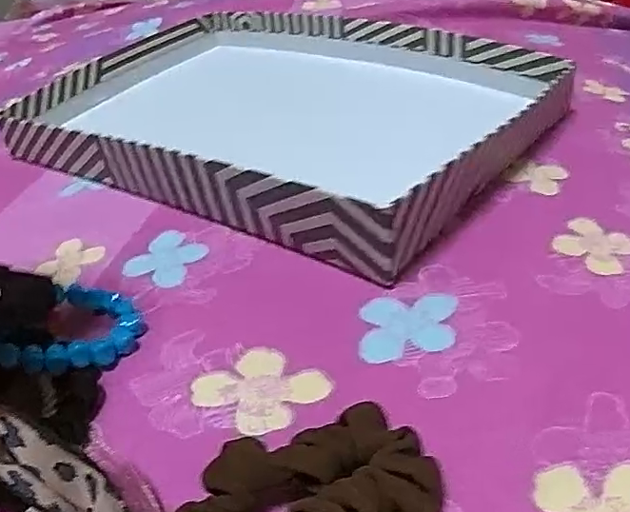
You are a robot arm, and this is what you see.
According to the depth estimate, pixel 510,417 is 6.9 in from the camera.
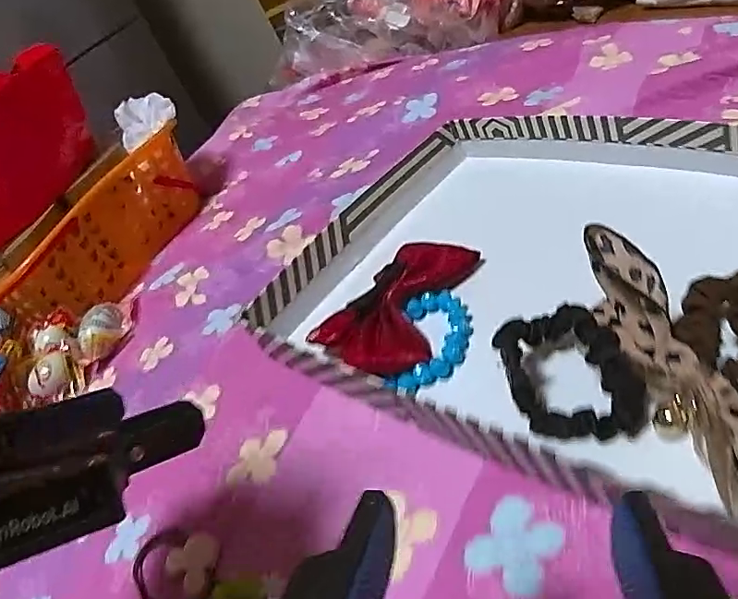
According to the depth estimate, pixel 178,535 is 11.3 in from the camera.
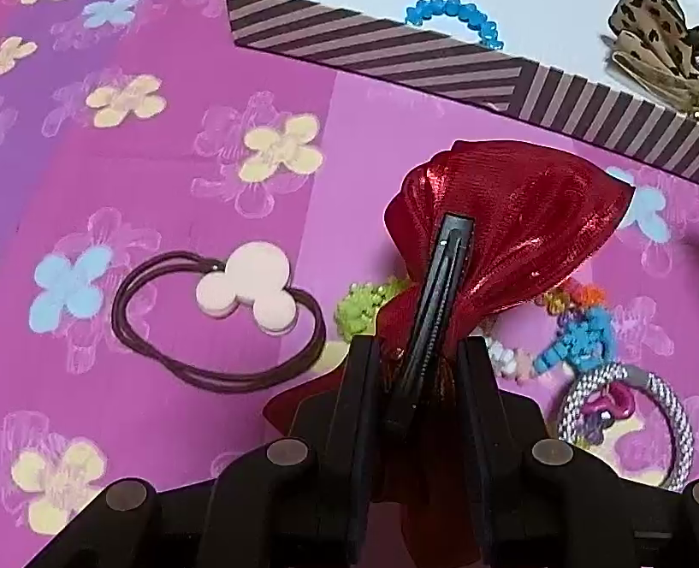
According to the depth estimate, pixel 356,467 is 3.2 in from the camera.
